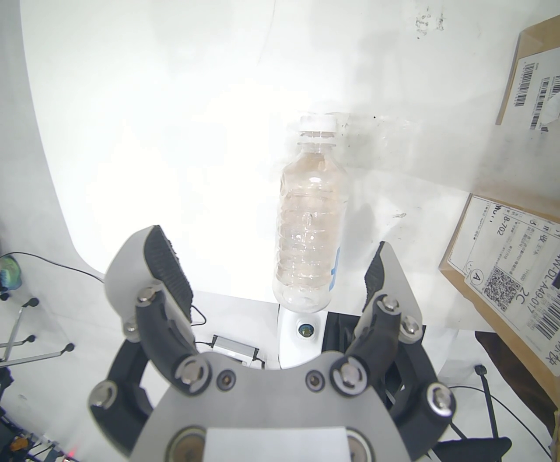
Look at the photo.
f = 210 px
I want to know how far point (271, 326) is from the camera. I need it in meters. No need to be exact. Use a full sentence.
Answer: The estimated depth of point (271, 326) from the camera is 1.21 m.
Depth-wise, point (480, 137) or point (59, 295): which comes first? Use a full sentence.
Answer: Of the two, point (480, 137) and point (59, 295), the one nearest the camera is point (480, 137).
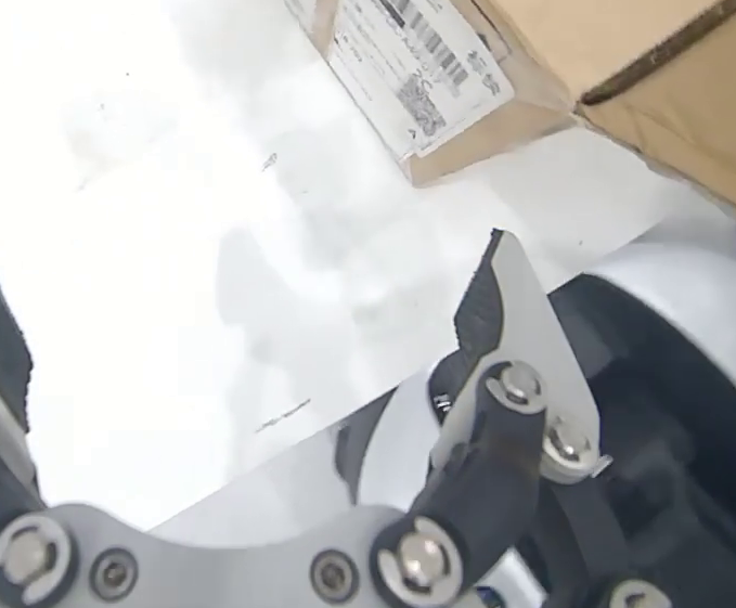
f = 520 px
I want to know how far point (5, 165) is from the camera. I need it in meters. No need to be exact. Use a full sentence.
Answer: The estimated depth of point (5, 165) from the camera is 0.26 m.
Depth-wise, point (532, 377) or point (313, 77): which comes first? Use a full sentence.
Answer: Of the two, point (532, 377) and point (313, 77), the one nearest the camera is point (532, 377).
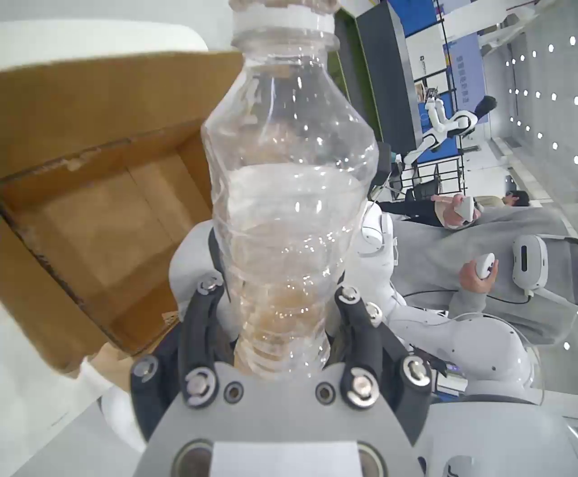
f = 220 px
I want to know how far point (367, 220) is from the camera. I need it in meters. No need to be exact. Use a full sentence.
Answer: The estimated depth of point (367, 220) from the camera is 0.43 m.
Depth-wise, point (421, 37) or point (274, 273): which comes first? Use a full sentence.
Answer: Of the two, point (421, 37) and point (274, 273), the one nearest the camera is point (274, 273).
